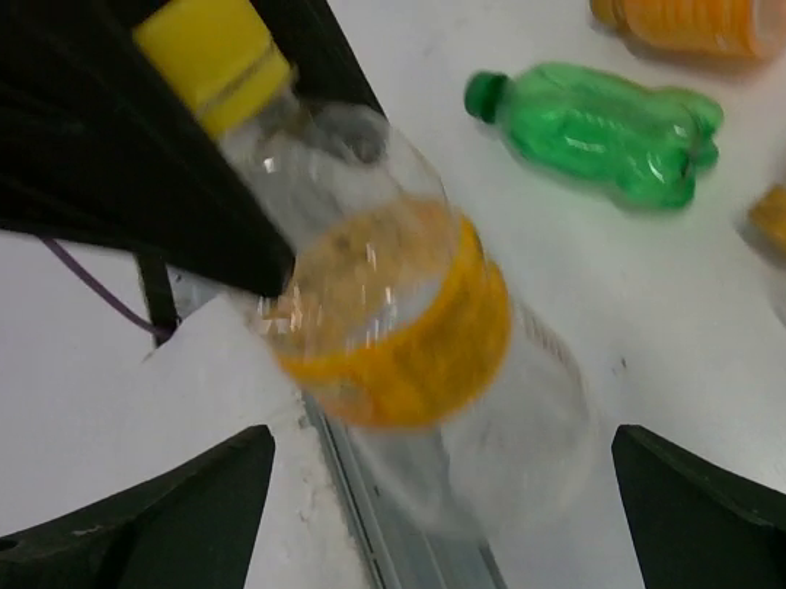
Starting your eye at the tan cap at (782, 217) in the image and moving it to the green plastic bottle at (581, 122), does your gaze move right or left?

Left.

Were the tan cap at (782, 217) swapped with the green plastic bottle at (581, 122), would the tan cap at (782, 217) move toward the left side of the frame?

Yes.

